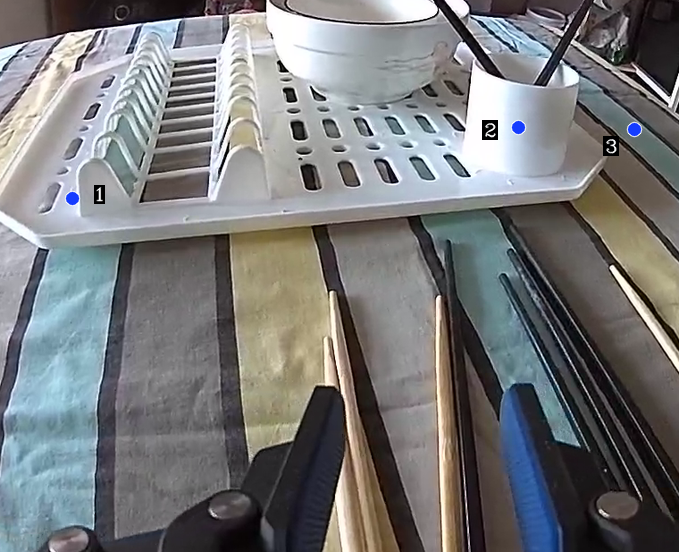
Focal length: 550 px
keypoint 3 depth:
42 cm
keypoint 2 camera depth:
30 cm
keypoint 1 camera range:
29 cm
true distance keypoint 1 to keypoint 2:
26 cm
